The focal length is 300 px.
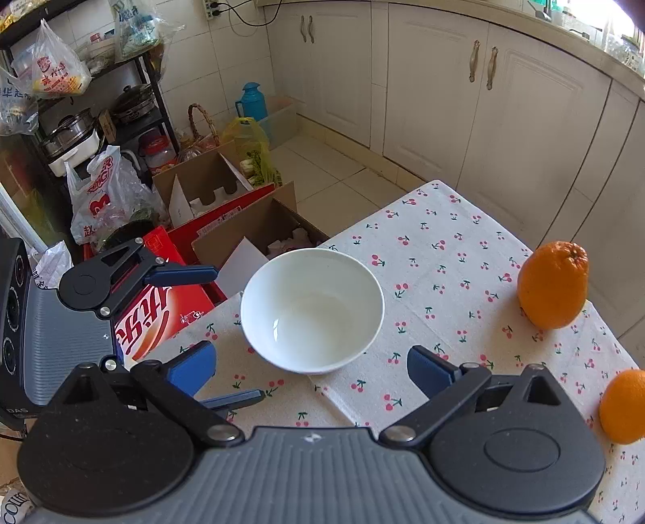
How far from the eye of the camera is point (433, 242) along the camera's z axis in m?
0.318

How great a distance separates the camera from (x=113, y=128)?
970 millimetres

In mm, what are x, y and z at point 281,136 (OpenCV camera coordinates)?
(-162, -758, 1498)

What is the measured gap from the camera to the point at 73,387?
0.203ft

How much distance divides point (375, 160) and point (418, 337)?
117.2cm

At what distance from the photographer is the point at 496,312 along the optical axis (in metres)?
0.263

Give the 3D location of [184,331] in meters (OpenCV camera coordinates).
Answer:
(-0.128, 0.054, 0.280)

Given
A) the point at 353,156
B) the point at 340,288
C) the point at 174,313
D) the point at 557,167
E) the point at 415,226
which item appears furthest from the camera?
the point at 353,156

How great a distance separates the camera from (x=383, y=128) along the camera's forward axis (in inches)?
43.37

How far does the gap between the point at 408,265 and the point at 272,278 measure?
14.3 centimetres

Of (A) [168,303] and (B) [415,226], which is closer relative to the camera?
(B) [415,226]

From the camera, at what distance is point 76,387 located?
0.208 feet

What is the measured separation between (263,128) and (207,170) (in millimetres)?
614

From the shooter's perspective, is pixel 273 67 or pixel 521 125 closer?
pixel 521 125

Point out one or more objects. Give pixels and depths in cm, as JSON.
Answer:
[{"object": "table", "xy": [463, 258], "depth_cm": 30.4}, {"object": "orange", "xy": [552, 284], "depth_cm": 20.5}]

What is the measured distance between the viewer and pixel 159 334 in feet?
1.394

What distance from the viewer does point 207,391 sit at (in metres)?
0.241

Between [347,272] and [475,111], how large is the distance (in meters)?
0.841
